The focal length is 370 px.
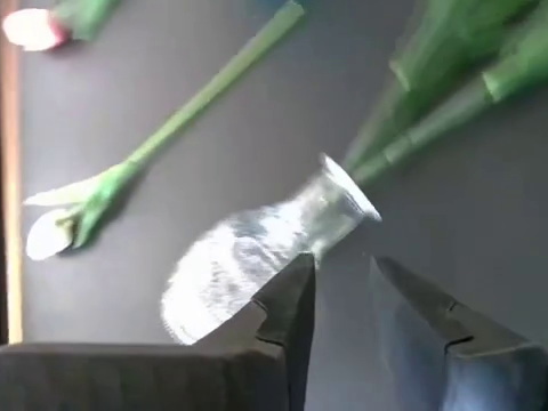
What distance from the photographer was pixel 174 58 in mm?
346

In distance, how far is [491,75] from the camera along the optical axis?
213 mm

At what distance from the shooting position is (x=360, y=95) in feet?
0.829

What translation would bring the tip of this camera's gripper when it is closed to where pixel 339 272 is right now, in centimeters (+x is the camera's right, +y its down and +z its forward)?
(2.2, 2.4, 13.6)

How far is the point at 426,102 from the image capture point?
9.05 inches

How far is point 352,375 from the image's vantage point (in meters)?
0.230

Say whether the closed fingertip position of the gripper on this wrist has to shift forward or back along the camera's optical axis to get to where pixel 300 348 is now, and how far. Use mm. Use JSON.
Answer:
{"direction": "back", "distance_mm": 35}

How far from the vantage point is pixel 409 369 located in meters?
0.076

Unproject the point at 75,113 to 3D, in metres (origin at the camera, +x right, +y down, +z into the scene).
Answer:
(-0.204, -0.095, 0.406)

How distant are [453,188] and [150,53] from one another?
0.301 m

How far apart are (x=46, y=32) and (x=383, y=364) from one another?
467mm

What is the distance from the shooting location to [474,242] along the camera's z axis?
206 millimetres

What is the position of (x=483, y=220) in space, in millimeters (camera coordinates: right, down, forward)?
(123, 9, 205)

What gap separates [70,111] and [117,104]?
0.231 ft

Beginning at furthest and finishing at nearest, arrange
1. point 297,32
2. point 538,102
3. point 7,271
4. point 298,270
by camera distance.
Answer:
1. point 7,271
2. point 297,32
3. point 538,102
4. point 298,270

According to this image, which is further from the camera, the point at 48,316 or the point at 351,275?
the point at 48,316

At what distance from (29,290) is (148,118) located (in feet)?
0.726

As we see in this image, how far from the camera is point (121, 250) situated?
0.345m

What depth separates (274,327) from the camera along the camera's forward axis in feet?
0.210

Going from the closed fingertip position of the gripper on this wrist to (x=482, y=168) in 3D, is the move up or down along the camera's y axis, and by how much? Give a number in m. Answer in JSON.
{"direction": "up", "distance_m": 0.042}

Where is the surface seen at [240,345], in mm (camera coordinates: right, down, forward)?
(-5, 22, 59)

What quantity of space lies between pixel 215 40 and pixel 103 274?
23.1cm

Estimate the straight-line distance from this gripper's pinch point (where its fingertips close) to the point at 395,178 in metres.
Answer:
0.143

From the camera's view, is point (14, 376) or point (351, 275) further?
point (351, 275)

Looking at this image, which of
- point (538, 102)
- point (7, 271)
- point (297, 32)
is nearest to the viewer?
point (538, 102)

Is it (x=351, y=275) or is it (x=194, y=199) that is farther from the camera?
(x=194, y=199)

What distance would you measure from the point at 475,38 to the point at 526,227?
120mm
